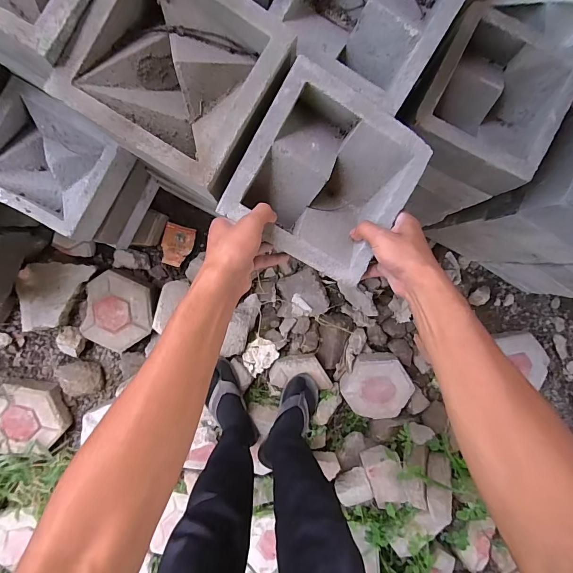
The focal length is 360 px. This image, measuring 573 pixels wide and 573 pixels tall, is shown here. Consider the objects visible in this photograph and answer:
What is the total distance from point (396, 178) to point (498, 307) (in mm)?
874

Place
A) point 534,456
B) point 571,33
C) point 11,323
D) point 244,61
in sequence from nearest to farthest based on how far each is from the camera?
point 534,456, point 244,61, point 571,33, point 11,323

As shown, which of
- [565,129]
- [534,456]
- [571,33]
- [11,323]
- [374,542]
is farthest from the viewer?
[374,542]

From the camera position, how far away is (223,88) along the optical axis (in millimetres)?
434

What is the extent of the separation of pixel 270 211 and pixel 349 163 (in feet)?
0.43

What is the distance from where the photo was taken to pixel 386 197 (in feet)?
1.46

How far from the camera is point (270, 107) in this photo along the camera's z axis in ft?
1.33

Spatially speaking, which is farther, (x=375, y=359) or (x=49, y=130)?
(x=375, y=359)

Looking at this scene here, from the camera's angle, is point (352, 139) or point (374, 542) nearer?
point (352, 139)

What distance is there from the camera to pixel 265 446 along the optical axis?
3.209 ft

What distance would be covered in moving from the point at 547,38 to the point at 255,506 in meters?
1.30

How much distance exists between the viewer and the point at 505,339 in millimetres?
1104

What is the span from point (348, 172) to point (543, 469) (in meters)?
0.36

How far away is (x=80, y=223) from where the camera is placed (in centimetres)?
64.7

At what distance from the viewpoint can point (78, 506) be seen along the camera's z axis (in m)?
0.24

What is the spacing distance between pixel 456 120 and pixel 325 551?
0.69 metres

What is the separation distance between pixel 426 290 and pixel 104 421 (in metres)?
0.32

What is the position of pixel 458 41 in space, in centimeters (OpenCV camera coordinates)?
(24.8, -35.3, 51.7)

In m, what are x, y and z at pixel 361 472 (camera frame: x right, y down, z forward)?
(0.228, 0.566, 1.093)

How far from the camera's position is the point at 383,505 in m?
1.13

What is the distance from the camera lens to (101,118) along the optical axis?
0.39 m

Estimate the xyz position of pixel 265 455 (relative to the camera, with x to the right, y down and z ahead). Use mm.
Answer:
(-56, 451, 955)

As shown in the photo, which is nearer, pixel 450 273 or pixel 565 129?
pixel 565 129
